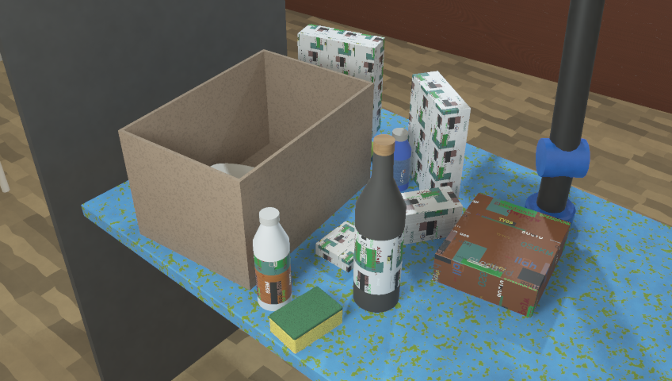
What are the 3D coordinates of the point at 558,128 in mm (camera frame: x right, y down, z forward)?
(379, -105, 1169)

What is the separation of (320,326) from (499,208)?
15.89 inches

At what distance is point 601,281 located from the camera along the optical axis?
45.54 inches

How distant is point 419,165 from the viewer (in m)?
1.345

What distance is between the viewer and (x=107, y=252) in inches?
62.10

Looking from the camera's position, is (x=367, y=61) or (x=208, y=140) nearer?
(x=208, y=140)

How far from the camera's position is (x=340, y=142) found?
1.229 metres

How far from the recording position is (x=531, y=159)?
9.449 feet

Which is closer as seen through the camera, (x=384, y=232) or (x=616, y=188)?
(x=384, y=232)

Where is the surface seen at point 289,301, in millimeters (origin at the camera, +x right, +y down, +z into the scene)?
(-75, 179, 1107)

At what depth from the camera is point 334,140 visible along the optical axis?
3.964 feet

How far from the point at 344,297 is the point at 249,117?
469 millimetres

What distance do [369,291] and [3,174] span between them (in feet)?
6.802

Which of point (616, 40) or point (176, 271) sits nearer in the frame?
point (176, 271)

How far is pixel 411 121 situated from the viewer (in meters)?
1.349

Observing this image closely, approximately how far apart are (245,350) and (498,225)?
3.627 ft

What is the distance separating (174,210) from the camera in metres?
1.146

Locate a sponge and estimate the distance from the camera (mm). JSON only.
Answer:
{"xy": [306, 319], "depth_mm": 1035}
